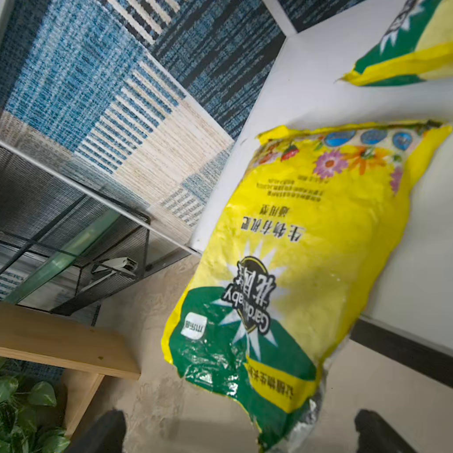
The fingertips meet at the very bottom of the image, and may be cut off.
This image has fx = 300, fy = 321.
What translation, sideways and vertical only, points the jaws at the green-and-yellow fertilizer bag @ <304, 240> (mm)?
right 26, then up 39
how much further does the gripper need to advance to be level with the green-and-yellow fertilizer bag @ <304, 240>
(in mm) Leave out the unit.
54
